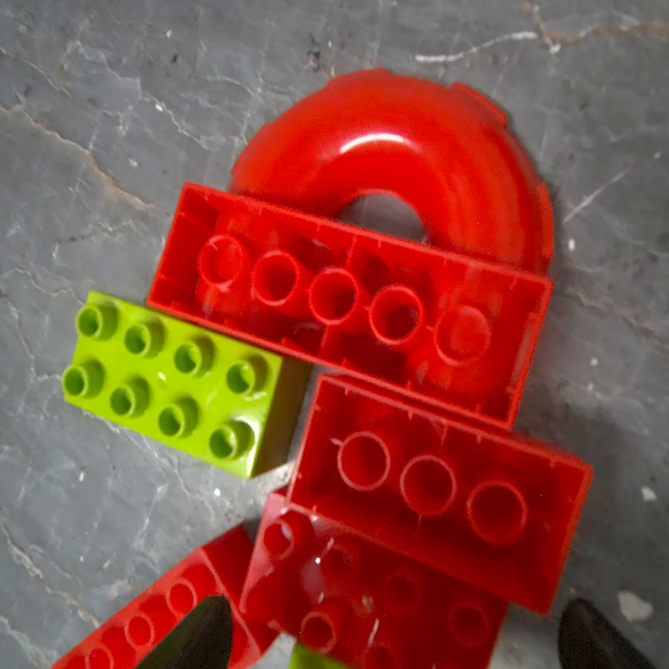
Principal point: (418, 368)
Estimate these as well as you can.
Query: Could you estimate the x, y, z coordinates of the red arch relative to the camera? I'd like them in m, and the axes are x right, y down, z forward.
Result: (-0.001, -0.055, 0.109)
